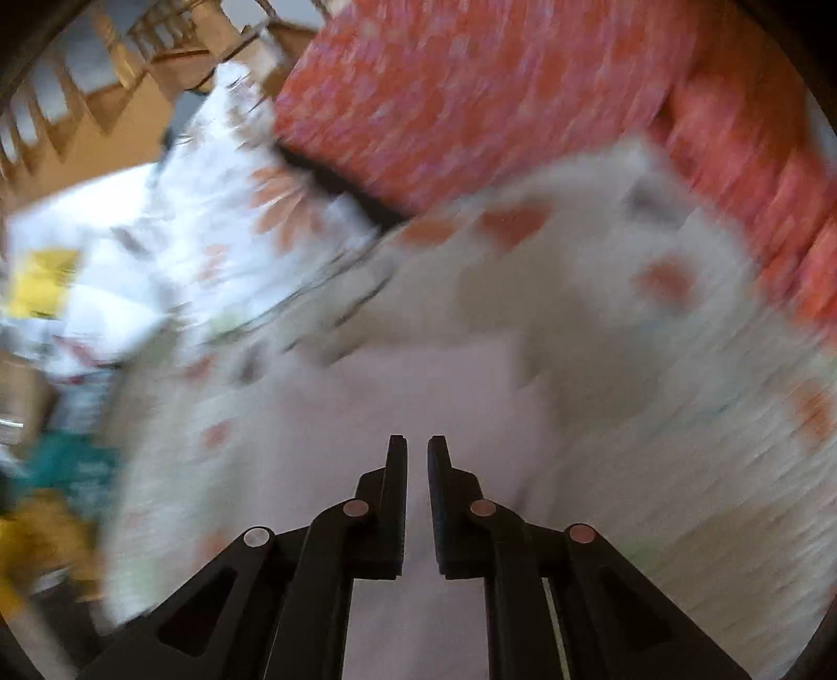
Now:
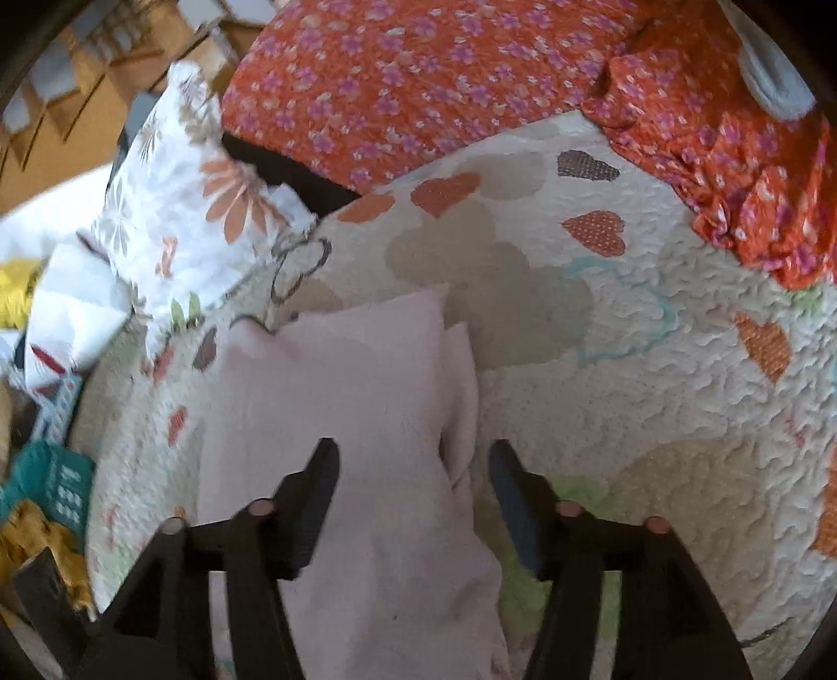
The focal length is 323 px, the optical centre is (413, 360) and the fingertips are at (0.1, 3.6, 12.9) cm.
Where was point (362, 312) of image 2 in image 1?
[429, 350]
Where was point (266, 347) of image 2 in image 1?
[322, 374]
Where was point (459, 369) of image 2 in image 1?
[533, 425]
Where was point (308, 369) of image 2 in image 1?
[368, 402]
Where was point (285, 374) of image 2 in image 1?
[342, 405]
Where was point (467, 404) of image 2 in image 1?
[542, 463]
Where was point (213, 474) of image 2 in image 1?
[256, 494]
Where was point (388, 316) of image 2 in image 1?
[458, 358]
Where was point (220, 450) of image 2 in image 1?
[265, 471]
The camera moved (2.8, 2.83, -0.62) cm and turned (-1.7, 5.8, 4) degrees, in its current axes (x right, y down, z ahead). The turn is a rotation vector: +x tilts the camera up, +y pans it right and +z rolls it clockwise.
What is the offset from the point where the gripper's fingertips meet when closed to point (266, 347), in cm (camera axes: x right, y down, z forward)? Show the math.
In image 1: (322, 374)
Lens distortion: too large to triangulate
Depth ≈ 25.8 cm
Right of the camera ≈ -12.6 cm
Down from the camera ≈ -1.1 cm
Offset = (right, down, depth) - fingertips = (-12.6, -1.1, 25.8) - (0.1, 3.6, 12.9) = (-12.7, -4.7, 12.9) cm
Between the fingers? no
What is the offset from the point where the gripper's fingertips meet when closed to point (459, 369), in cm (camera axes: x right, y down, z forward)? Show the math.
In image 1: (533, 425)
Lens distortion: too large to triangulate
Depth ≈ 18.9 cm
Right of the camera = (x - centre x) · depth / focal length = (459 - 413) · 18.9 / 323 = 2.7 cm
Down from the camera = (y - centre y) · depth / focal length = (369 - 360) · 18.9 / 323 = 0.5 cm
Offset = (right, down, depth) - fingertips = (2.7, 0.5, 18.9) - (0.1, 3.6, 12.9) = (2.6, -3.1, 6.0) cm
Between the fingers? no
